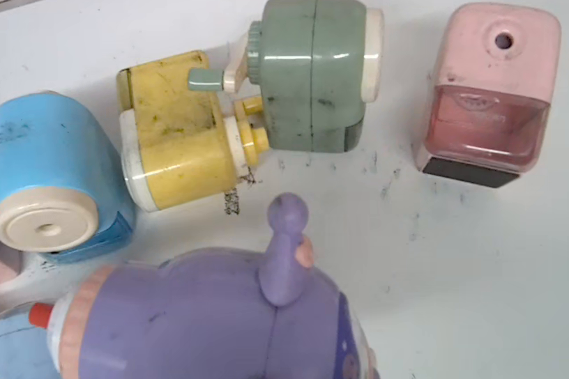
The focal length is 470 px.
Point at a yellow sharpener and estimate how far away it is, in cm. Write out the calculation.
Pixel: (190, 146)
Edge pixels: (172, 57), (207, 195)
Size in the image = √((207 - 172)² + (195 - 57)²) = 142 px
Actual size ≈ 8.6 cm
Distance from the camera = focal length × actual size / size in the image = 470 × 8.6 / 142 = 28.5 cm
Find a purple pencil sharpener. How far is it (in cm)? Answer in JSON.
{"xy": [204, 341], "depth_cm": 10.0}
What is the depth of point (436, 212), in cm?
27.8
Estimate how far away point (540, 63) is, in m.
0.227
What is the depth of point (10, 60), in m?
0.386
